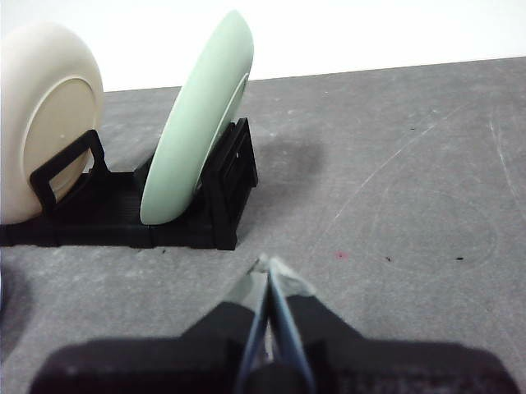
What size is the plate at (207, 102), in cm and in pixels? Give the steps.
Actual size ≈ 17.3 cm
Edge pixels: (145, 223), (247, 25)
Size in pixels = sqrt((247 - 145)^2 + (223 - 25)^2) = 223 px
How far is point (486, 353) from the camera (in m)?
0.056
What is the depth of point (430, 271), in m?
0.280
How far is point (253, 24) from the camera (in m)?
0.700
